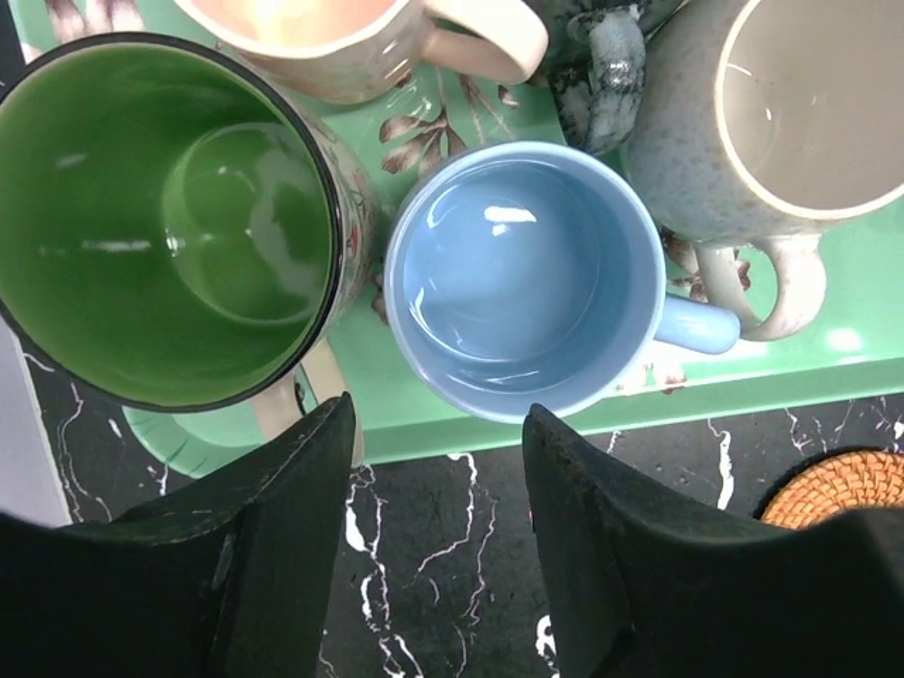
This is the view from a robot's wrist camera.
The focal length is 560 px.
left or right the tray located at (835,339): right
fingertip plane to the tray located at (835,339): 0.096 meters
